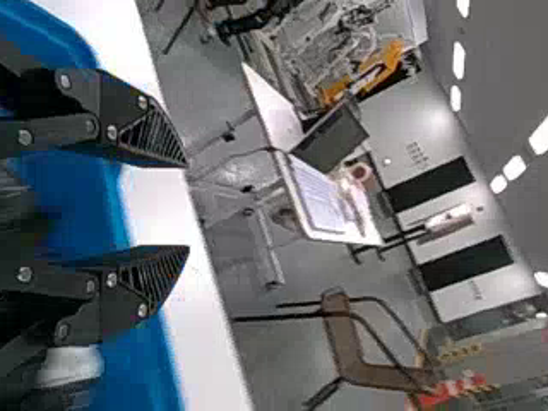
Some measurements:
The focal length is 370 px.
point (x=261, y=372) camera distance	1.8 metres
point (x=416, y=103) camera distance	8.0 metres
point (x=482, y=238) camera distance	7.8 metres
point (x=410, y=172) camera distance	8.2 metres
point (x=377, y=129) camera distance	8.4 metres
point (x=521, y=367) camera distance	6.2 metres
